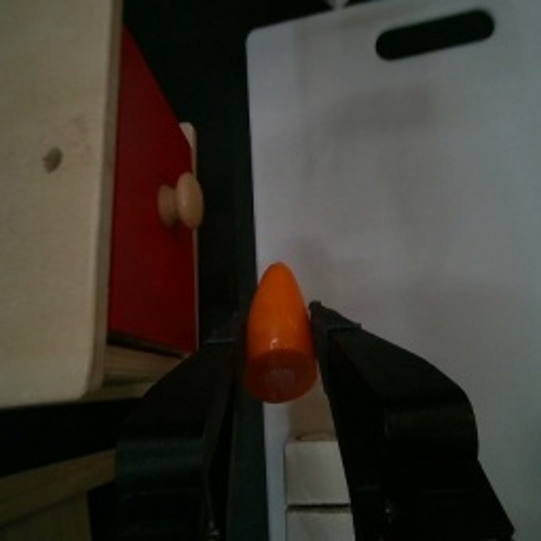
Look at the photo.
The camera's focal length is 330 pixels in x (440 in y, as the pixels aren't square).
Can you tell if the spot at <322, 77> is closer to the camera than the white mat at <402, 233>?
No.
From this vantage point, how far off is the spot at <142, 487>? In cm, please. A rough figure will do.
Approximately 7 centimetres.
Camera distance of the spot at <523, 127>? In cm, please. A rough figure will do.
Approximately 26 centimetres.
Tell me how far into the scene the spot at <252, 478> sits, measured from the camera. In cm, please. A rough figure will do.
Approximately 22 centimetres.
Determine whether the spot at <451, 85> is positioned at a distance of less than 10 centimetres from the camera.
No.
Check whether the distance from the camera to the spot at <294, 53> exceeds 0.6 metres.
No.
